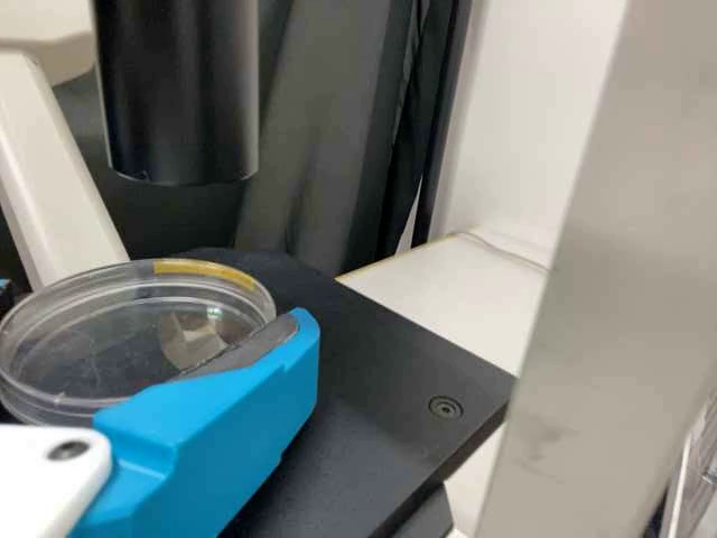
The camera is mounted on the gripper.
camera-to-spot at (521, 197) distance ... 878 mm.
camera depth of the spot at (482, 177) ... 914 mm.
the spot at (472, 55) observed depth ... 854 mm.
the spot at (512, 203) z-depth ... 891 mm.
depth of the spot at (513, 90) ... 843 mm.
3D dist the spot at (513, 90) to the spot at (512, 203) ... 188 mm.
